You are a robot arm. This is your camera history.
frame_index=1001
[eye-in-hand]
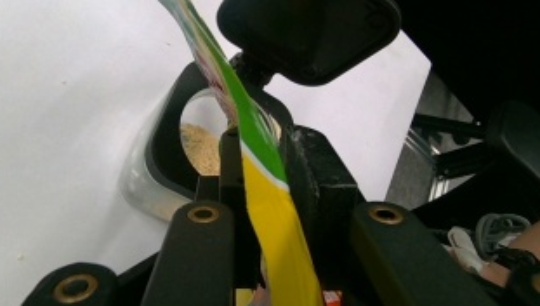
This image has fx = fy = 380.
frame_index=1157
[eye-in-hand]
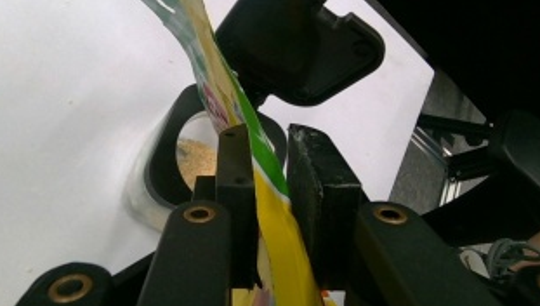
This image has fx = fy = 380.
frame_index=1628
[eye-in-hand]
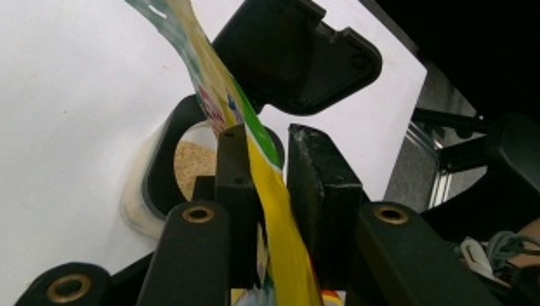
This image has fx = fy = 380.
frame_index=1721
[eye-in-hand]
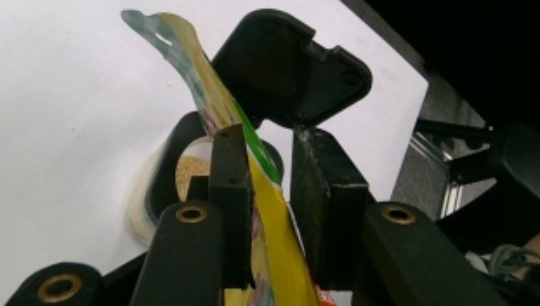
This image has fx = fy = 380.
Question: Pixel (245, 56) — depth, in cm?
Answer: 19.1 cm.

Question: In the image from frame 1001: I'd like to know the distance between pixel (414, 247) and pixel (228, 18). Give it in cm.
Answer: 15.7 cm.

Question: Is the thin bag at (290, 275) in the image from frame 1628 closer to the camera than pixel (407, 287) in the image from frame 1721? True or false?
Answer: False.

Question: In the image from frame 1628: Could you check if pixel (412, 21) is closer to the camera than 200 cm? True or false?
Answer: True.

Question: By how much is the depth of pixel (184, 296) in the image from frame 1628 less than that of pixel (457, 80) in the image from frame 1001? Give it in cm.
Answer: 133.5 cm.

